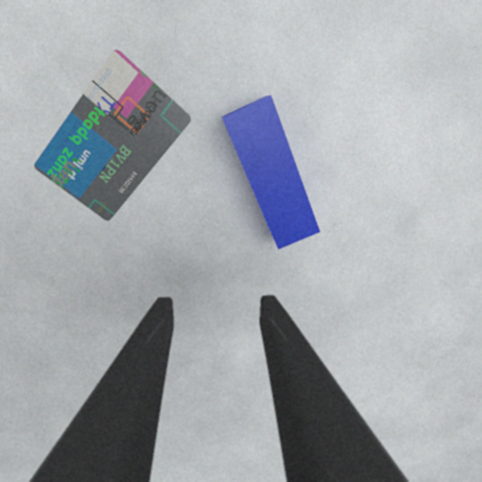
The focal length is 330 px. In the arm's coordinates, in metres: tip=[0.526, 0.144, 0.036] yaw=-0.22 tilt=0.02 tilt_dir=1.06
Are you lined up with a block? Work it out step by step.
Block: at (271, 171)
Where the gripper would land: (215, 233)
Offset right in the picture ≈ 0.032 m
Offset up in the picture ≈ 0.046 m
Picture right, in the arm's axes = (cos(yaw), sin(yaw)) = (cos(-0.22), sin(-0.22)) = (0.976, -0.218)
Picture up, in the arm's axes = (-sin(yaw), cos(yaw)) = (0.218, 0.976)
Move = offset right * picture right + offset up * picture up = 0.032 * (0.976, -0.218) + 0.046 * (0.218, 0.976) = (0.041, 0.038) m
Goal = tip + move = (0.526, 0.144) + (0.041, 0.038) = (0.567, 0.182) m
Length of the move = sqrt(0.041^2 + 0.038^2) = 0.056 m
Lined up (within 0.02 m)? 0.056 >= 0.02, so no
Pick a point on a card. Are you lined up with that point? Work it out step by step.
Card: at (112, 137)
Where the gripper would land: (215, 233)
Offset right in the picture ≈ -0.060 m
Offset up in the picture ≈ 0.061 m
Picture right, in the arm's axes = (cos(yaw), sin(yaw)) = (cos(-0.22), sin(-0.22)) = (0.976, -0.218)
Picture up, in the arm's axes = (-sin(yaw), cos(yaw)) = (0.218, 0.976)
Move = offset right * picture right + offset up * picture up = -0.060 * (0.976, -0.218) + 0.061 * (0.218, 0.976) = (-0.045, 0.073) m
Goal = tip + move = (0.526, 0.144) + (-0.045, 0.073) = (0.481, 0.217) m
Length of the move = sqrt((-0.045)^2 + 0.073^2) = 0.086 m
Lined up (within 0.02 m)? 0.086 >= 0.02, so no
